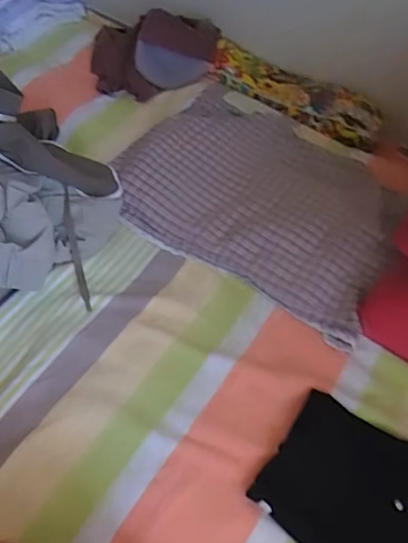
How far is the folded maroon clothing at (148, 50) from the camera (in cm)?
90.7
